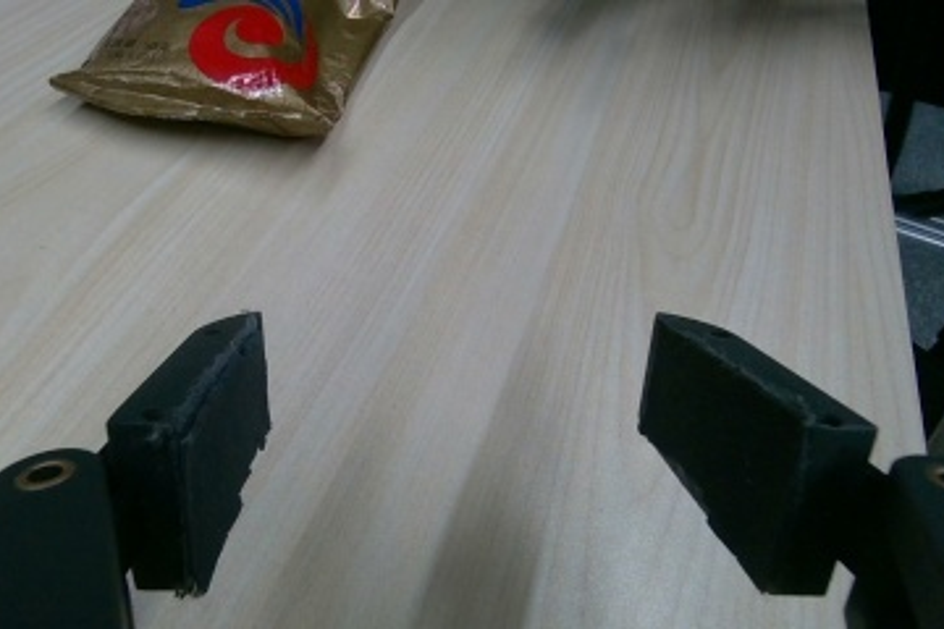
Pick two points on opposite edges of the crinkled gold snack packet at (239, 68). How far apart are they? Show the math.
True size ≈ 9.7 cm
Endpoints: (79, 68), (360, 68)
Apparent size = 360 − 79 = 281 px
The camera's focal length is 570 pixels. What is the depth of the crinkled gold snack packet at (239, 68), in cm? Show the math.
Depth = focal length × true size ÷ apparent size = 570 × 9.7 ÷ 281 = 19.7 cm
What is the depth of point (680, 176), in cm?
20.2
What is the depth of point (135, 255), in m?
0.163
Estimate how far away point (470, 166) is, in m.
0.196
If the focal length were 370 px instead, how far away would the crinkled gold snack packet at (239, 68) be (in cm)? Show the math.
Depth = focal length × true size ÷ apparent size = 370 × 9.7 ÷ 281 = 12.8 cm
